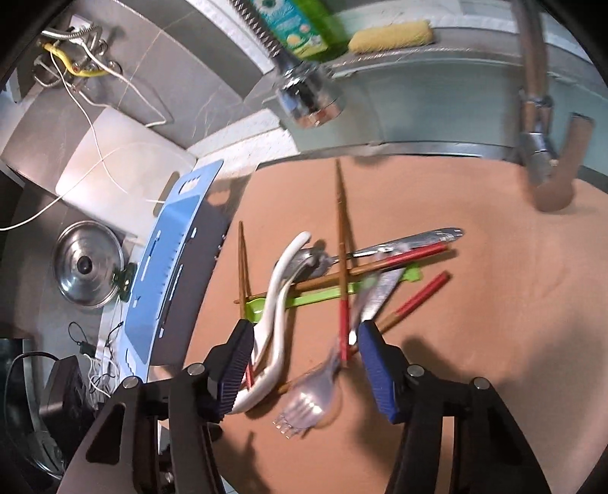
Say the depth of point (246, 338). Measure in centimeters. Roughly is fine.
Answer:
Roughly 10 centimeters.
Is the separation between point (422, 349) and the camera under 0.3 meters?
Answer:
yep
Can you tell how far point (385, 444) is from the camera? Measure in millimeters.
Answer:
It's 124 millimeters away.
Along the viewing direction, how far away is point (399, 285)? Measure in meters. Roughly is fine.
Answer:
It's about 0.17 meters away.
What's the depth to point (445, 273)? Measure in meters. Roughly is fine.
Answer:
Approximately 0.15 meters.
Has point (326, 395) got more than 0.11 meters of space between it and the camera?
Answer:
yep
